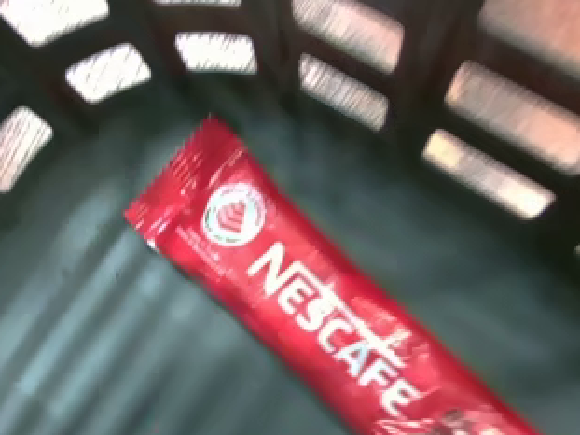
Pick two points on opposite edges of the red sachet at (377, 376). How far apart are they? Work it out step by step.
True span ≈ 2.7 cm
Edge pixels: (340, 416), (423, 330)
Span in the image = √((423 − 340)² + (416 − 330)²) = 120 px
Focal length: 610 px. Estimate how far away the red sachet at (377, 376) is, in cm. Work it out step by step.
Distance from the camera = focal length × true span ÷ span in the image = 610 × 2.7 ÷ 120 = 13.7 cm
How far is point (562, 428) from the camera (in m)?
0.135
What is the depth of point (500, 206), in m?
0.127
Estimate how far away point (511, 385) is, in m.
0.137
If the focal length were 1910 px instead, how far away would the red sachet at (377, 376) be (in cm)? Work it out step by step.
Distance from the camera = focal length × true span ÷ span in the image = 1910 × 2.7 ÷ 120 = 43.0 cm
